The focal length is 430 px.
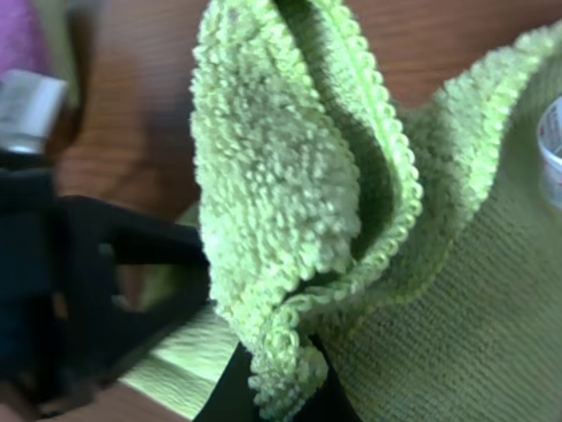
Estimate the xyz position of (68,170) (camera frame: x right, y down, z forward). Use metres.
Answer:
(-0.148, -0.029, 0.299)

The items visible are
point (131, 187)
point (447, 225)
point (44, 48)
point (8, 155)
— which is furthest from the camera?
point (44, 48)

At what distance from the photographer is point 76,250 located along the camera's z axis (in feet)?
0.486

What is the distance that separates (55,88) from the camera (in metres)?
0.183

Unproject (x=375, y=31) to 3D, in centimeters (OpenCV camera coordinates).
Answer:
(4.5, -8.4, 20.1)

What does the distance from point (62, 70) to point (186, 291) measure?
0.233 meters

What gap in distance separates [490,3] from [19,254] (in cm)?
19.7

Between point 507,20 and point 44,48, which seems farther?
point 44,48

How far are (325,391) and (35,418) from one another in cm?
12.2

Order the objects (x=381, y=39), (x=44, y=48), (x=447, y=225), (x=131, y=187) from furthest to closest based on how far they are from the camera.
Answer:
(x=44, y=48)
(x=131, y=187)
(x=381, y=39)
(x=447, y=225)

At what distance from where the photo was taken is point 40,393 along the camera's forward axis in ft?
0.438

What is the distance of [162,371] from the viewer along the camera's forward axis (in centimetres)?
19.9

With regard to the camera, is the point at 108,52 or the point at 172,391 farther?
the point at 108,52

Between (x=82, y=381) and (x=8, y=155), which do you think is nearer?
(x=82, y=381)

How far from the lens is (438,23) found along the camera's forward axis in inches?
7.32

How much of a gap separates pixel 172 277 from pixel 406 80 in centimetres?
13.5

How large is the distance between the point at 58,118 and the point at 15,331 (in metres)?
0.103

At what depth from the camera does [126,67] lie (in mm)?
295

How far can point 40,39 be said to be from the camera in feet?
1.009

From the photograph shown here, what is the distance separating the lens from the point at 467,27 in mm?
179

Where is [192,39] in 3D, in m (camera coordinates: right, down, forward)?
(-0.055, -0.107, 0.265)

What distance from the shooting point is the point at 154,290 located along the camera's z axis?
20.3 cm

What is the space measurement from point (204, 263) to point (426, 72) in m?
0.127
